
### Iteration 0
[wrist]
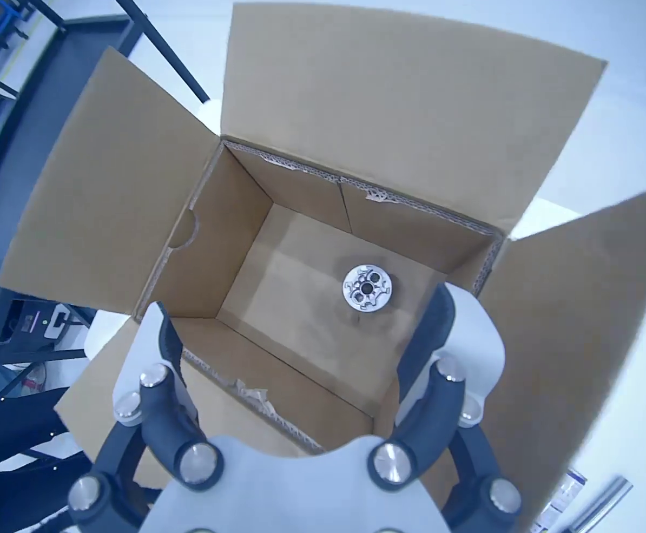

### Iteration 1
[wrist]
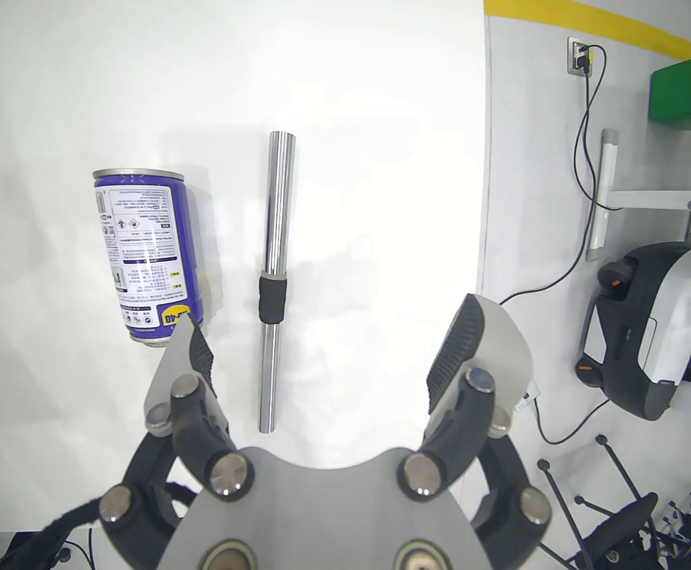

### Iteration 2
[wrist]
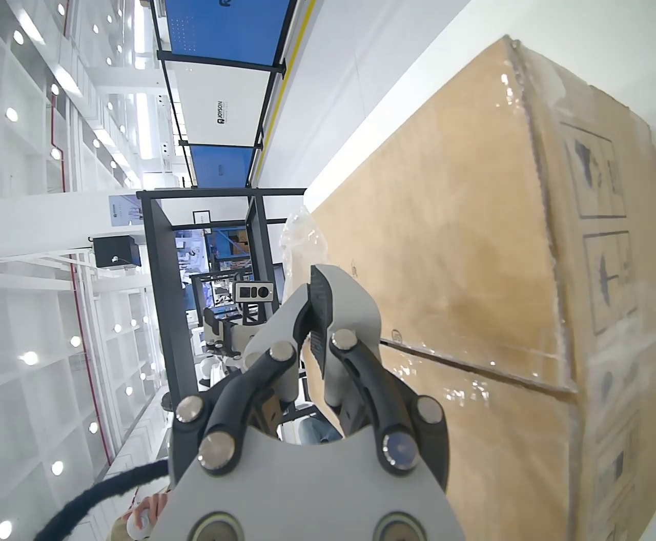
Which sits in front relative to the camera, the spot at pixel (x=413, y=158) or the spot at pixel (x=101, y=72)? the spot at pixel (x=413, y=158)
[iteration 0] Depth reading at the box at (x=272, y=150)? 269mm
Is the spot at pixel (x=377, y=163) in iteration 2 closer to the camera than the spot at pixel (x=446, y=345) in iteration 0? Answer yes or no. no
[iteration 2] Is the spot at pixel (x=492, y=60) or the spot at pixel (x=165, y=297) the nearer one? the spot at pixel (x=492, y=60)
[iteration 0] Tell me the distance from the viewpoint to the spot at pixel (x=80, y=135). 202mm
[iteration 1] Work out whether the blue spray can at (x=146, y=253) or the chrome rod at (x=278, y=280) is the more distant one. the chrome rod
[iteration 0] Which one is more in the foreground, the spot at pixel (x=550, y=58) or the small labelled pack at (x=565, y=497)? the spot at pixel (x=550, y=58)
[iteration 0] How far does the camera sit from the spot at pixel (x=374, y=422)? 325mm
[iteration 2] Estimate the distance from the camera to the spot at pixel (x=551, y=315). 75mm
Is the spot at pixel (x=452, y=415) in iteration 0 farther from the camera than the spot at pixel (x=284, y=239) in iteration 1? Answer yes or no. no
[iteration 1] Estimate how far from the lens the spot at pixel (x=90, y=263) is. 170mm
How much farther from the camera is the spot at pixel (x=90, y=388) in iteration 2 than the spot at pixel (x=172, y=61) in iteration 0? 3272mm
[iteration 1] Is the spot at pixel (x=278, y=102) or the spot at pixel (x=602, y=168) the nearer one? the spot at pixel (x=278, y=102)
